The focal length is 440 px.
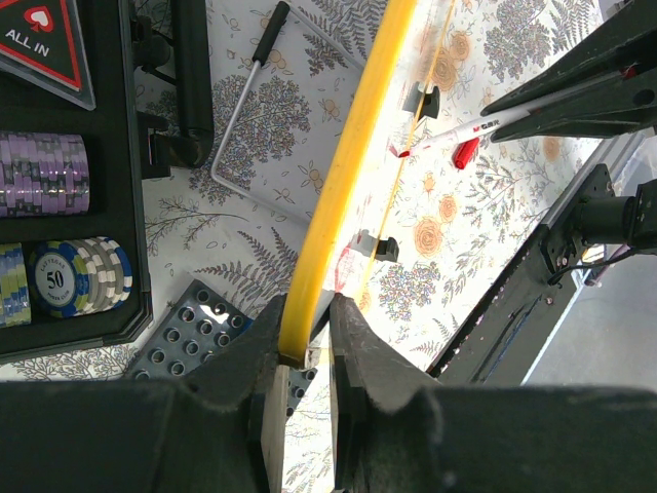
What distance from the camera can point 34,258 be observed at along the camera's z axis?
0.708 feet

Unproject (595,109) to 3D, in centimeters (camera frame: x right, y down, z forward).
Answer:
(13.7, -7.0, 22.7)

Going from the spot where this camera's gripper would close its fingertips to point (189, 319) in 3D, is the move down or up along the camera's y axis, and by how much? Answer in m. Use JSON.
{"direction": "down", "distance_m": 0.030}

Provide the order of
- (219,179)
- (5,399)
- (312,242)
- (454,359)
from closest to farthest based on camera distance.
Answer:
(5,399)
(312,242)
(219,179)
(454,359)

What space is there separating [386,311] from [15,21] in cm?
33.5

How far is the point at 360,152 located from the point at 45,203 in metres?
0.177

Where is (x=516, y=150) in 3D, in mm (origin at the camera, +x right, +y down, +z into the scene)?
(225, -115, 532)

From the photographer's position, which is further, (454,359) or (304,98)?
(454,359)

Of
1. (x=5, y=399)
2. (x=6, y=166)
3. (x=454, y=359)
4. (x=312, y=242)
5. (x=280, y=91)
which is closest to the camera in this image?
(x=5, y=399)

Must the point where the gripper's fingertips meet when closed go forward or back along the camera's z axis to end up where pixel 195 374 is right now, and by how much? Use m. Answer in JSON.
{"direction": "back", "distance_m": 0.070}

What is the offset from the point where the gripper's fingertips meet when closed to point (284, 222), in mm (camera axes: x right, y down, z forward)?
(-30, -39, 200)

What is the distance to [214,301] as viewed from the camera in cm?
30.7

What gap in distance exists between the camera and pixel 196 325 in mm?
299

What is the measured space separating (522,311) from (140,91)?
18.85 inches

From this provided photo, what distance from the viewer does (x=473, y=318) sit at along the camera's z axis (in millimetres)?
492

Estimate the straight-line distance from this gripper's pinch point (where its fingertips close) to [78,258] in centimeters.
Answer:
13.6

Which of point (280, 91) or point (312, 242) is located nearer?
point (312, 242)

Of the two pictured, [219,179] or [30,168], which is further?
[219,179]

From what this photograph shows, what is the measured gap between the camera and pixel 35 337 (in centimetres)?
21.1

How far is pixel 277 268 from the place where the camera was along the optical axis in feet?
1.133

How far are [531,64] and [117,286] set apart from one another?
53.9cm

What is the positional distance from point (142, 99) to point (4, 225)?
0.115 metres

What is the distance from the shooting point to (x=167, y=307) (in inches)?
11.64

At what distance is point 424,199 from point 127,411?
1.398 feet

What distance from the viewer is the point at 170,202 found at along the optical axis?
0.973 feet

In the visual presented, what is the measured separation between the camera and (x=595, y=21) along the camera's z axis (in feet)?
2.102

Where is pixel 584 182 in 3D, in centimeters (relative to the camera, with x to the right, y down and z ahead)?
(35.7, -8.9, 61.8)
